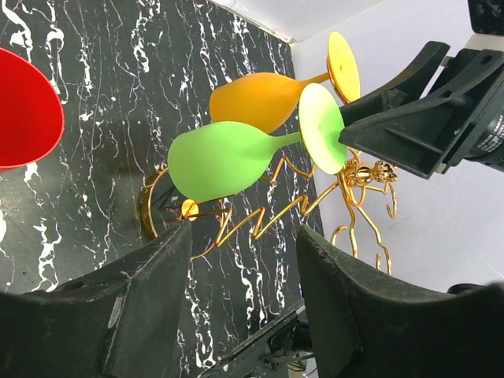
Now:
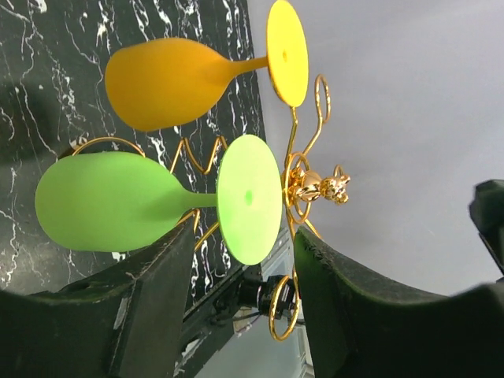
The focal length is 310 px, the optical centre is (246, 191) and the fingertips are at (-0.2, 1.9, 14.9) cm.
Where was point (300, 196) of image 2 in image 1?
[355, 179]
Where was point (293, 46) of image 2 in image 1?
[347, 64]
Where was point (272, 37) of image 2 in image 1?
[331, 55]
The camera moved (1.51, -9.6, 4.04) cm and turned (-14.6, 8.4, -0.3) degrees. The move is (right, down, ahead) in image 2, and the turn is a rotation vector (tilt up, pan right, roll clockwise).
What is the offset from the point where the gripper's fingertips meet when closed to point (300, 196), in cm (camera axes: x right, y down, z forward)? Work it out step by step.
In image 1: (355, 179)
Lens distortion: small
Without the rotation = (355, 179) rotated by (14.6, -8.4, 0.3) degrees = (310, 100)
Shift in y = 100 - 196 = -96 px
Pixels from centre = 100 - 191 = -91 px
Depth = (focal length * move down - pixels from centre * move ahead) / shift = (310 * (-9.6) - (-91) * 4.04) / (-96) = (-2976 - (-367.64)) / (-96) = -2608.36 / (-96) = 27.2 cm
Right of the camera = (x - centre x) * depth / focal length = (300 - 246) * 27.2 / 310 = 4.7 cm
Down from the camera = (y - centre y) * depth / focal length = (196 - 191) * 27.2 / 310 = 0.4 cm
From the fingertips = (right, down, depth) - fingertips = (4.7, 0.4, 27.2) - (-0.2, 1.9, 14.9) = (4.9, -1.5, 12.3) cm
Would the fingertips close on that exact spot? no
